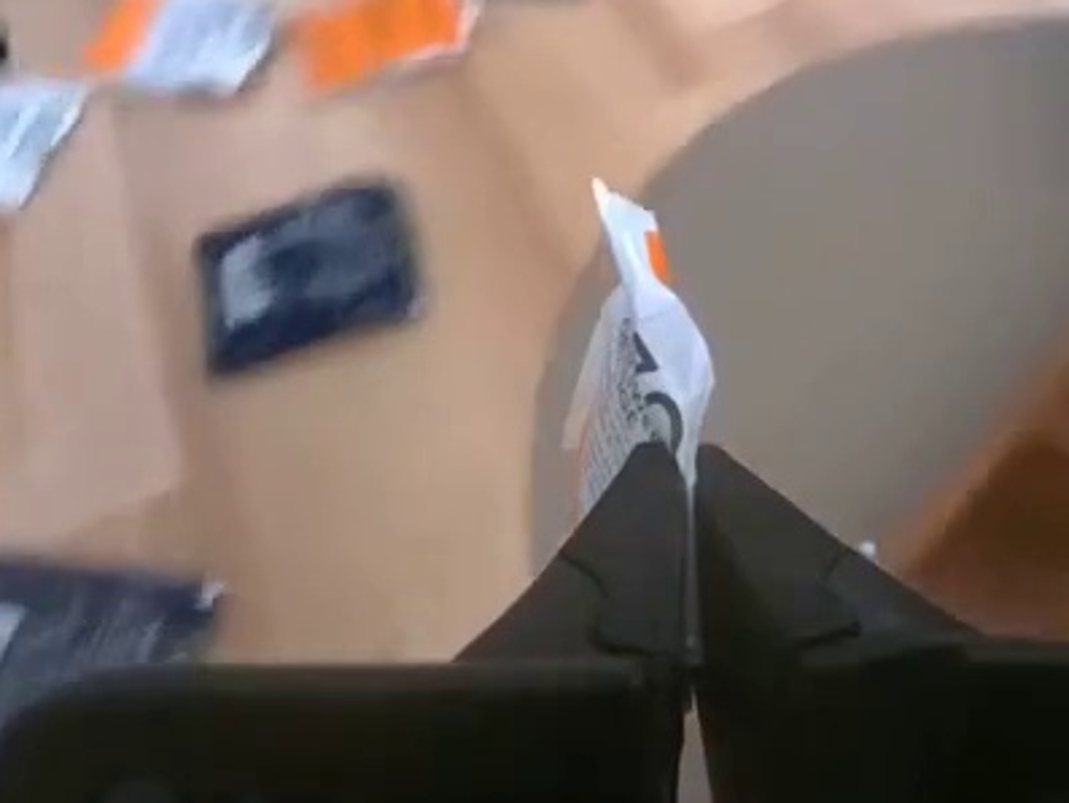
How broad is the dark navy square tea sachet seen at column 311, row 276?
Approx. 72 millimeters.
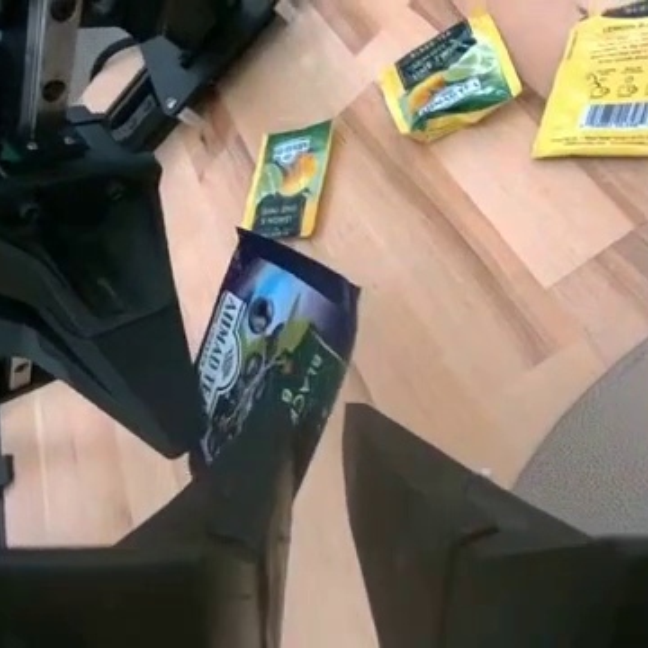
How broad is the yellow tea sachet seen at column 452, row 80?
Approx. 66 millimeters.
